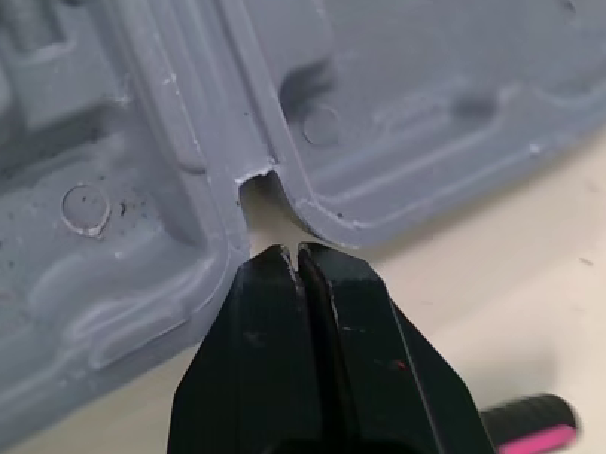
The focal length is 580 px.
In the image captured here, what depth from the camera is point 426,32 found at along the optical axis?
0.13 m

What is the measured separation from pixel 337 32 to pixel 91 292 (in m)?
0.07

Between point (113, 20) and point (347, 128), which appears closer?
point (113, 20)

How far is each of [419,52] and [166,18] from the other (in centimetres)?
5.8

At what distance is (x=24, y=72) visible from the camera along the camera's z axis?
8.5cm

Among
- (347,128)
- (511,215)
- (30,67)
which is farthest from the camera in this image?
(511,215)

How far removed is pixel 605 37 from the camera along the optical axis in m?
0.15

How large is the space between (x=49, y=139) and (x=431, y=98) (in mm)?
78

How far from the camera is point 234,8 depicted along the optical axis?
92 mm

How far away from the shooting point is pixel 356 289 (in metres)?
0.08

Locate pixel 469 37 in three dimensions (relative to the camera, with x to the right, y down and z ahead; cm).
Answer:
(3.7, -4.2, 13.1)

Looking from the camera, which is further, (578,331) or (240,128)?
(578,331)

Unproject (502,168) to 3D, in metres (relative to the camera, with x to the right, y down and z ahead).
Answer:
(0.041, -0.012, 0.124)

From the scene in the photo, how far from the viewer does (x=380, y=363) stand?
0.07 meters

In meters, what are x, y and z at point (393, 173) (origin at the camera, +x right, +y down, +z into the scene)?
(0.018, -0.011, 0.117)

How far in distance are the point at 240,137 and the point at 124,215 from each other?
2.3cm

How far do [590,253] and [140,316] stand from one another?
129 millimetres

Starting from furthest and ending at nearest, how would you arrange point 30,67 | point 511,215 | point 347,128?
point 511,215
point 347,128
point 30,67

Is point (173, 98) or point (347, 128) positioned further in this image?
point (347, 128)

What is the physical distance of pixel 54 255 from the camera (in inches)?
3.64

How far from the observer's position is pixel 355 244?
0.11 meters

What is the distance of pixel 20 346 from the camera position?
8.6cm

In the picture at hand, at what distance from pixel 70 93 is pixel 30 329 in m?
0.04
